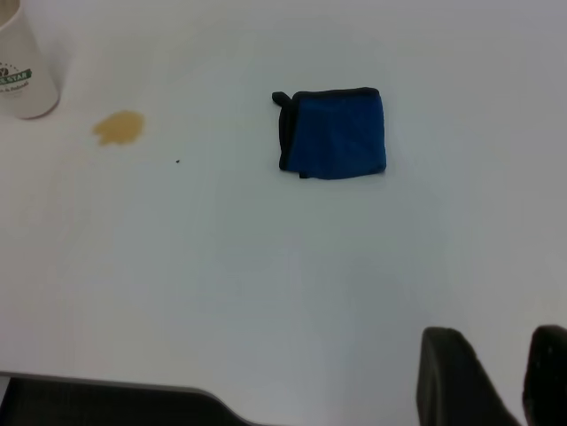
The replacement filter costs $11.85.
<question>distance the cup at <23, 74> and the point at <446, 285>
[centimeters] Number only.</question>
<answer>47.2</answer>
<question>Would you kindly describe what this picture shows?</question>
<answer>A pale tabletop is seen from above with a folded dark blue cloth, a brownish spill, part of a white cup at the upper left and dark gripper fingers at the lower right.</answer>
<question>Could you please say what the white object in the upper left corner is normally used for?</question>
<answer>It is normally used for holding drinks.</answer>
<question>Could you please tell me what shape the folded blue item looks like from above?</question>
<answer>Roughly square</answer>
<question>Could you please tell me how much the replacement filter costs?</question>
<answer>$11.85</answer>
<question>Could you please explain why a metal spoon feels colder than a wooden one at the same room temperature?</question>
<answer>Metal conducts heat away from your hand faster than wood does.</answer>
